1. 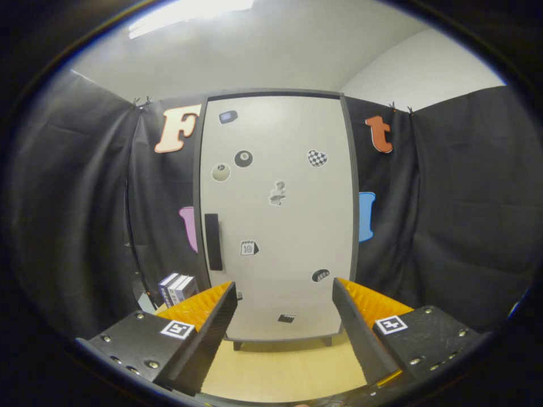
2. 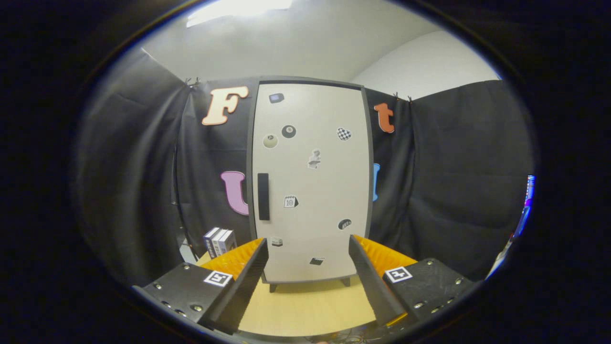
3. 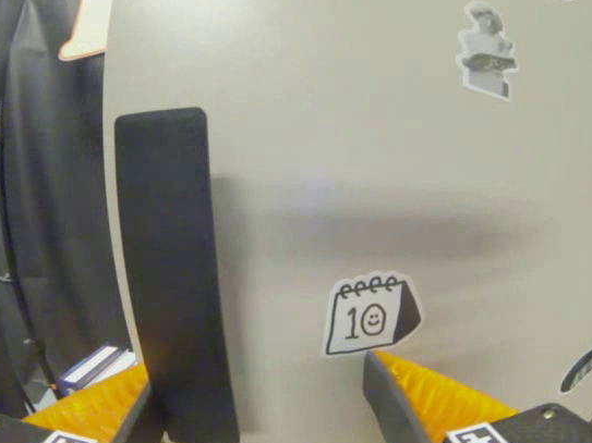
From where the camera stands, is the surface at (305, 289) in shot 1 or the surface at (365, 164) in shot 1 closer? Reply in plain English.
Of the surface at (365, 164) in shot 1 and the surface at (305, 289) in shot 1, the one nearer the lens is the surface at (305, 289) in shot 1.

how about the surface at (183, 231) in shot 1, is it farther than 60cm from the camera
Yes.

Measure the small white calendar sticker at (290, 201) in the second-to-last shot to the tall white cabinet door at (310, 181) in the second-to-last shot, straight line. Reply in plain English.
Straight-line distance, the small white calendar sticker at (290, 201) in the second-to-last shot to the tall white cabinet door at (310, 181) in the second-to-last shot: 9.1cm.

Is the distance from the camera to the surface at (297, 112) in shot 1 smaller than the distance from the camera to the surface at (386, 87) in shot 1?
Yes.

